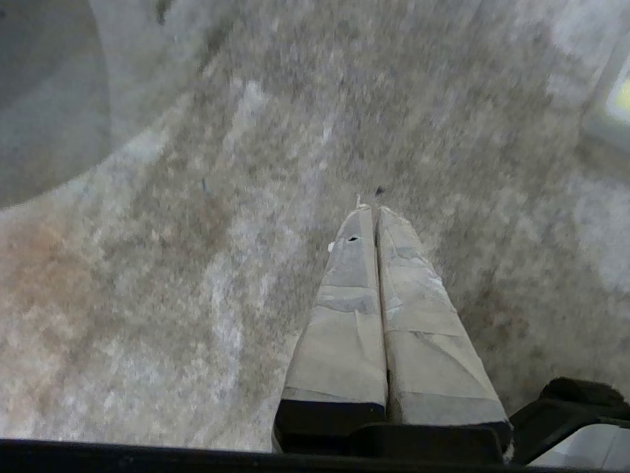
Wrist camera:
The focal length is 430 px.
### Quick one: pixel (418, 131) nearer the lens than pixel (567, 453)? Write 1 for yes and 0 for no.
0

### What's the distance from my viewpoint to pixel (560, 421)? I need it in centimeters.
~35.6 cm

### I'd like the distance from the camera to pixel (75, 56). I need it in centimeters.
~63.8 cm

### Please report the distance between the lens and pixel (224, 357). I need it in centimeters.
~58.6 cm

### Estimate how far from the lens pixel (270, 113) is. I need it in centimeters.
~62.5 cm

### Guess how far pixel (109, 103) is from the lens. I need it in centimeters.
~63.0 cm

